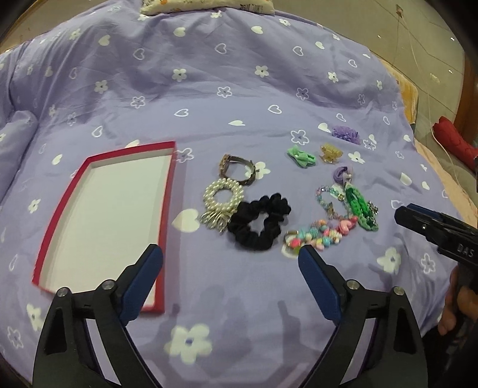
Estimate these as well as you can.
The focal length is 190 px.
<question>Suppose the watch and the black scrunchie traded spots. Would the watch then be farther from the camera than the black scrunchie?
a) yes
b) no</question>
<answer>b</answer>
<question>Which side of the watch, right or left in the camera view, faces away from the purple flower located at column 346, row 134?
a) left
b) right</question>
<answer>a</answer>
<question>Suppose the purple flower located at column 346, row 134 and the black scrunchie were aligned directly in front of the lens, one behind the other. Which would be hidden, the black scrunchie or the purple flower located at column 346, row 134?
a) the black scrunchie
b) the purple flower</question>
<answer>b</answer>
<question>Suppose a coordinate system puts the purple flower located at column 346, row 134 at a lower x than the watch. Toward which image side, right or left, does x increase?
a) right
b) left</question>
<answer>b</answer>
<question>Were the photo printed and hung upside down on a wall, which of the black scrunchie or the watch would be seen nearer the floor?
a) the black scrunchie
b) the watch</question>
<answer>b</answer>
